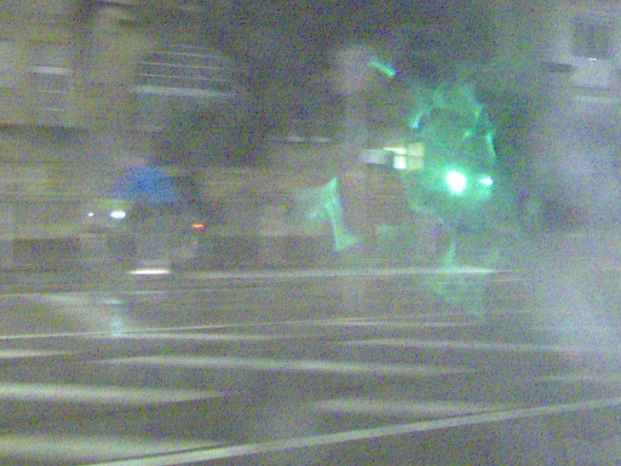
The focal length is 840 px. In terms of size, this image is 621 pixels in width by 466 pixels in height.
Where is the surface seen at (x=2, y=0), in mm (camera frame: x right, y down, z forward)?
(-7590, -5531, 19576)

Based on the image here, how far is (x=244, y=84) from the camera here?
21272 millimetres

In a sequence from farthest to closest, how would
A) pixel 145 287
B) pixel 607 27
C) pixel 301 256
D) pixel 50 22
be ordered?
pixel 607 27 > pixel 50 22 > pixel 301 256 > pixel 145 287

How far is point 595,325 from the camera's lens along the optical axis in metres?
8.70

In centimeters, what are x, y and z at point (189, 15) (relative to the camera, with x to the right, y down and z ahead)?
(-300, -519, 2034)

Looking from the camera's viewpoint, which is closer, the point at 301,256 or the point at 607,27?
the point at 301,256

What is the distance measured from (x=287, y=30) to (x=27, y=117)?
7.07 metres

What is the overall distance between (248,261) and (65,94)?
10.0 m

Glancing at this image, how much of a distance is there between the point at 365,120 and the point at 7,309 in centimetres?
1020

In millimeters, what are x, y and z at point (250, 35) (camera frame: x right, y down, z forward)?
(-1361, -4339, 18941)

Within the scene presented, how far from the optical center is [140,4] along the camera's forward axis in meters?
19.6

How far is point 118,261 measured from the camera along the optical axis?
11.5 m

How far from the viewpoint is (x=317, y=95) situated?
1718cm

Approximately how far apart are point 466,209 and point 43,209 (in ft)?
37.6

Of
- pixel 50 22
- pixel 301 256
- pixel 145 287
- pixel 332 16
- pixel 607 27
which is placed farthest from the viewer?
pixel 607 27

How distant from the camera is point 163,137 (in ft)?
65.0

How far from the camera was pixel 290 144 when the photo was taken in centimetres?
2457

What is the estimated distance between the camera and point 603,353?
32.4 m

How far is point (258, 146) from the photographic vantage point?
68.5 feet

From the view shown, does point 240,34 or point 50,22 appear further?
point 50,22

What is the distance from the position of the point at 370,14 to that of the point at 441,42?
1.58 m

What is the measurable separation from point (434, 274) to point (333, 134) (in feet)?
31.1

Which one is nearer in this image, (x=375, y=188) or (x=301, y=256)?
(x=301, y=256)
